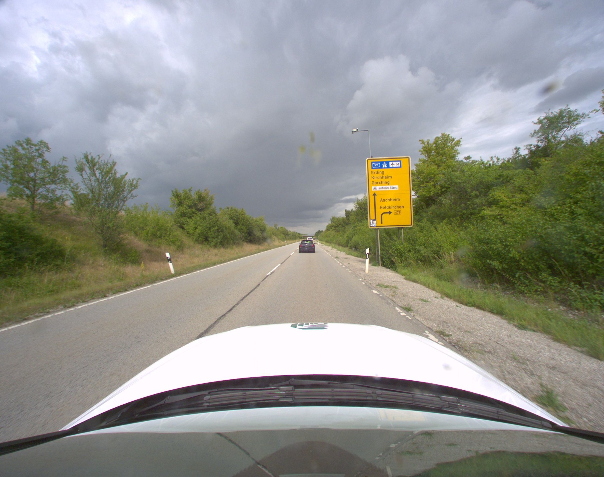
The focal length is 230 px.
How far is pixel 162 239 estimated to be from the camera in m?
16.4

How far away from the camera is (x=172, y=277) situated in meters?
9.38

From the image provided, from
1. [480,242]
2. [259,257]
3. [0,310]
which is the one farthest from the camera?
[259,257]

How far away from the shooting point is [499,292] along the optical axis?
6.14m

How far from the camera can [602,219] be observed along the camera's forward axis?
496 centimetres

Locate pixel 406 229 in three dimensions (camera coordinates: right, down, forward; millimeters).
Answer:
(6952, -543, 15650)

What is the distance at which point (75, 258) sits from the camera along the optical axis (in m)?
9.89

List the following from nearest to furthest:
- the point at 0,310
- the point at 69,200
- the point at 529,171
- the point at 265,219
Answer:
the point at 0,310 < the point at 529,171 < the point at 69,200 < the point at 265,219

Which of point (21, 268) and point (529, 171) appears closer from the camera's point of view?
point (21, 268)

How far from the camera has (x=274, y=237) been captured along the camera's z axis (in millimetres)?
72519

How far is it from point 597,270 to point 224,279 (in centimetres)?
1010

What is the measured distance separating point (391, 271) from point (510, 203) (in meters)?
5.56

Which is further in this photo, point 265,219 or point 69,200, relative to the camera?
point 265,219

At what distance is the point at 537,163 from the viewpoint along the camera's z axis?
35.1 ft

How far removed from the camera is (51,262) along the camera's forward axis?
875 cm

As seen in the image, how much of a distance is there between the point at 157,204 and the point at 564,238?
74.9 ft

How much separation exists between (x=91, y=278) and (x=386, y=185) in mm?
14208

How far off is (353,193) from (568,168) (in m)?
7.78

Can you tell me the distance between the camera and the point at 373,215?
47.7 ft

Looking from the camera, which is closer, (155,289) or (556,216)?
(556,216)

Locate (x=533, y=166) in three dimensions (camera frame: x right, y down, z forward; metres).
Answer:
(11.09, -3.40, 11.01)

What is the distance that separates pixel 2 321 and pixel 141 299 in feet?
7.23

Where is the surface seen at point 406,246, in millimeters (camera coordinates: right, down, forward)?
(5217, 495, 11757)
